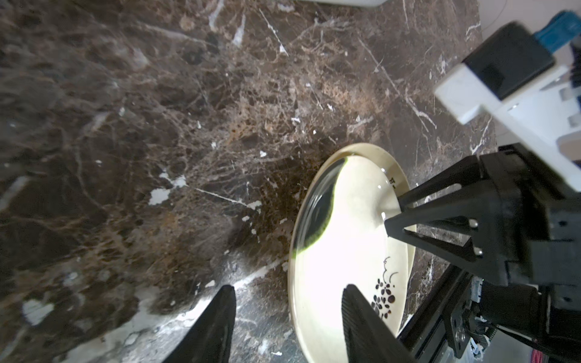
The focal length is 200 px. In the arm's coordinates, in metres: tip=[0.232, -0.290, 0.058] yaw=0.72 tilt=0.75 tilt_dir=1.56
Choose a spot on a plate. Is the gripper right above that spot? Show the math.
Plate: at (343, 251)
Where the gripper would land: (246, 267)
Offset right in the picture ≈ 0.084 m
Offset up in the picture ≈ 0.001 m
Picture right, in the arm's axes = (cos(yaw), sin(yaw)) = (cos(0.72), sin(0.72)) = (0.752, 0.659)
Picture up, in the arm's axes = (-sin(yaw), cos(yaw)) = (-0.659, 0.752)
Move = offset right × picture right + offset up × picture up = 0.084 × (0.752, 0.659) + 0.001 × (-0.659, 0.752) = (0.063, 0.056) m
Target = tip + move = (0.232, -0.290) + (0.063, 0.056) = (0.295, -0.234) m
Distance to move = √(0.063² + 0.056²) = 0.084 m
Lined up (within 0.02 m)? 0.084 ≥ 0.02, so no
